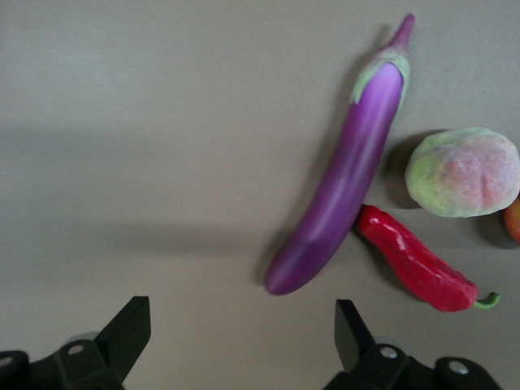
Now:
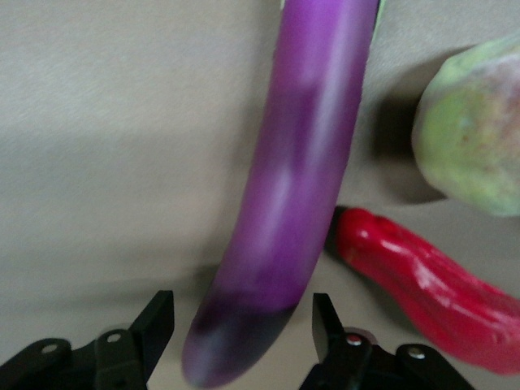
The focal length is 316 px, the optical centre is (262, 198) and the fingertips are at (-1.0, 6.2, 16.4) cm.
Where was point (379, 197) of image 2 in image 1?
[385, 202]
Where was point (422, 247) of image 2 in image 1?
[404, 231]
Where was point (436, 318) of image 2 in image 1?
[406, 268]
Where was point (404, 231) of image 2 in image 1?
[395, 221]
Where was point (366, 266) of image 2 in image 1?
[373, 237]
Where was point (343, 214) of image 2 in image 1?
[364, 209]
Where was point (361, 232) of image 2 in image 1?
[373, 219]
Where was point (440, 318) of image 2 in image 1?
[408, 267]
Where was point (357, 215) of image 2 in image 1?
[372, 209]
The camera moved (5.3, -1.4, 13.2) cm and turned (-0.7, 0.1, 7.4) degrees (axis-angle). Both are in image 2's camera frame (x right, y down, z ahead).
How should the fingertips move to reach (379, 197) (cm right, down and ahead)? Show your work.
In image 1: (385, 202)
Lens distortion: small
With the camera's turn undone = (385, 202) rotated by (0.7, -0.1, -7.4) degrees = (384, 182)
Disparity in y = 182 − 197 = -15 px
Pixels from centre = 182 − 198 = -16 px
Depth = (focal length × move down − pixels from centre × move ahead) ÷ disparity = (316 × (-1.4) − (-16) × 13.2) ÷ (-15) = (-442.4 − (-211.2)) ÷ (-15) = -231.2 ÷ (-15) = 15.4 cm
Right of the camera = (x − centre x) × depth ÷ focal length = (379 − 262) × 15.4 ÷ 316 = 5.7 cm
Down from the camera = (y − centre y) × depth ÷ focal length = (197 − 198) × 15.4 ÷ 316 = 0.0 cm
Offset = (right, down, depth) − fingertips = (5.7, 0.0, 15.4) − (-1.0, 6.2, 16.4) = (6.7, -6.2, -1.0) cm
If I closed now, would that point be between the fingertips? no
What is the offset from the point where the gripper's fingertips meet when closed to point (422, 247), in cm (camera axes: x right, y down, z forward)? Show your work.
In image 1: (404, 231)
Lens distortion: small
With the camera's turn undone = (404, 231) rotated by (0.7, -0.1, -7.4) degrees = (406, 209)
Disparity in y = 209 − 247 = -38 px
Pixels from centre = 209 − 198 = 11 px
Depth = (focal length × move down − pixels from centre × move ahead) ÷ disparity = (316 × (-1.4) − 11 × 13.2) ÷ (-38) = (-442.4 − 145.2) ÷ (-38) = -587.6 ÷ (-38) = 15.5 cm
Right of the camera = (x − centre x) × depth ÷ focal length = (422 − 262) × 15.5 ÷ 316 = 7.8 cm
Down from the camera = (y − centre y) × depth ÷ focal length = (247 − 198) × 15.5 ÷ 316 = 2.4 cm
Offset = (right, down, depth) − fingertips = (7.8, 2.4, 15.5) − (-1.0, 6.2, 16.4) = (8.8, -3.8, -0.9) cm
If I closed now, would that point be between the fingertips? no
